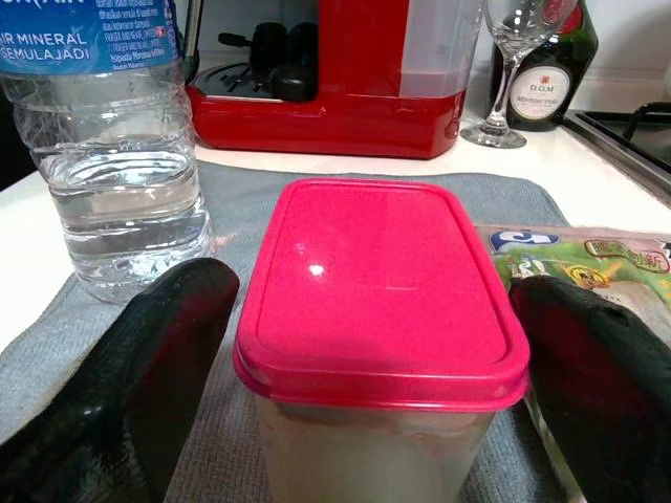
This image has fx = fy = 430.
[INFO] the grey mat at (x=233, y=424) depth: 136 millimetres
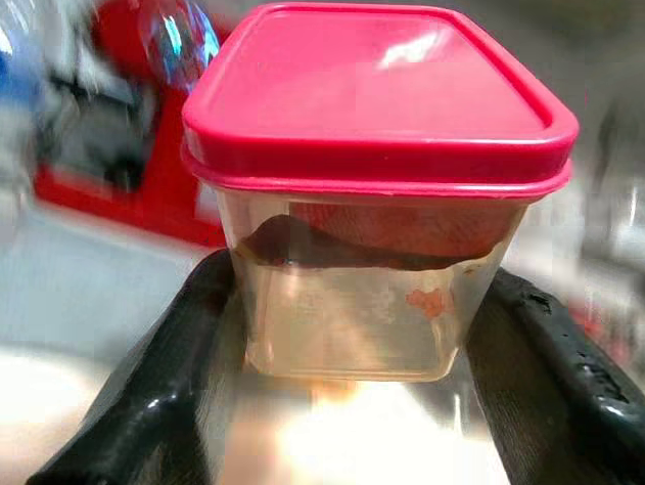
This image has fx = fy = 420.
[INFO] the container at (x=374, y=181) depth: 59 millimetres
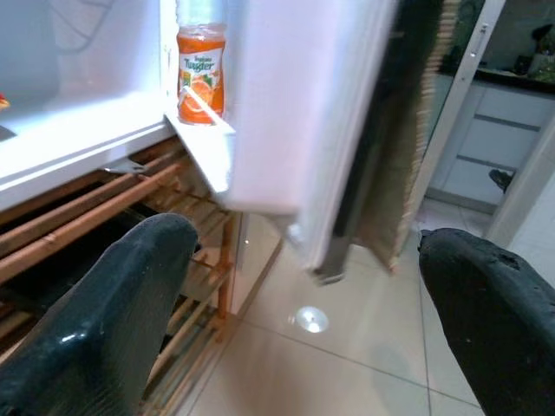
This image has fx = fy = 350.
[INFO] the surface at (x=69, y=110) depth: 472 millimetres
